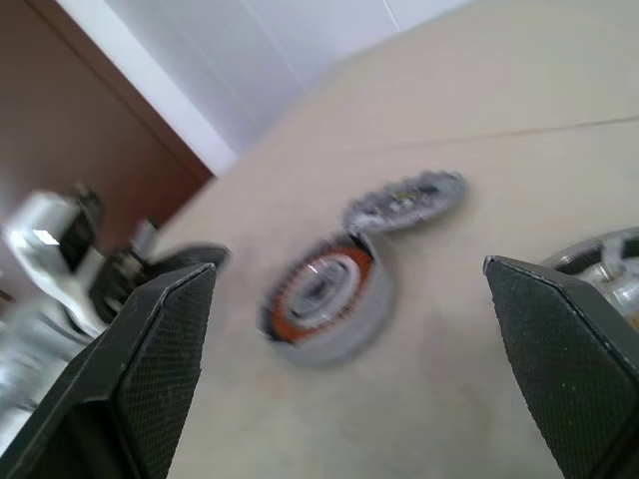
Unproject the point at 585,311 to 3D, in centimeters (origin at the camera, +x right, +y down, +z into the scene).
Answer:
(4.6, 1.3, 6.7)

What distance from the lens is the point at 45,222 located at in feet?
0.745

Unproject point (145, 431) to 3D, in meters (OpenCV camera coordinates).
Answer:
(-0.028, 0.031, 0.063)

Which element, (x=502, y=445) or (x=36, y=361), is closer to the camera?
(x=502, y=445)

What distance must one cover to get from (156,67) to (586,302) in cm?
119.8

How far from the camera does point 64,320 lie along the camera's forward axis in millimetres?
282

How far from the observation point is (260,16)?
2.950 feet

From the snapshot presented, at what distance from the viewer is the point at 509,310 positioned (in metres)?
0.089

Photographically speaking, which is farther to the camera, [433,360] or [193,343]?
[433,360]

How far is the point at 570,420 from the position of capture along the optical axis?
69 mm

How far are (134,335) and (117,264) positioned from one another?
0.720 ft

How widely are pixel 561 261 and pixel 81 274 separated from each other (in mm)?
265

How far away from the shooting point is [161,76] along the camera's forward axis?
3.504ft

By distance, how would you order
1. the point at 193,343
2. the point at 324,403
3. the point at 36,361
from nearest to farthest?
the point at 193,343
the point at 324,403
the point at 36,361

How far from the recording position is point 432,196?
262 millimetres

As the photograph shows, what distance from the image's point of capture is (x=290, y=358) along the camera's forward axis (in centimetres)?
23.2

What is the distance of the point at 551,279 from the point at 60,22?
119.6cm

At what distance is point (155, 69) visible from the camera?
1.056 m

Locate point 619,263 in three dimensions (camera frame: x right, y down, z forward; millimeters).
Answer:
(115, 10, 147)

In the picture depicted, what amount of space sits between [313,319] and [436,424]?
0.311 feet

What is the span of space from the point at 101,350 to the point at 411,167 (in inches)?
11.43

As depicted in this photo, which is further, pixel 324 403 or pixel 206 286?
pixel 324 403

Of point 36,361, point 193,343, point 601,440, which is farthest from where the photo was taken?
point 36,361
